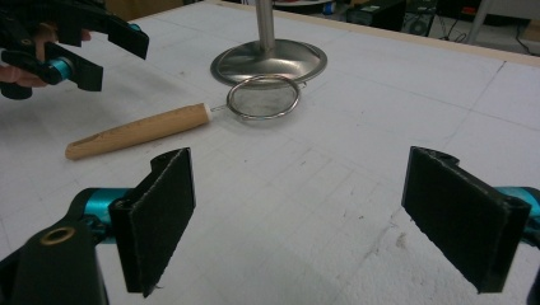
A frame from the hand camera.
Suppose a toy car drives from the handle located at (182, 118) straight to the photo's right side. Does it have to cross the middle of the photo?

yes

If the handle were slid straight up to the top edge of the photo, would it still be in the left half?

yes

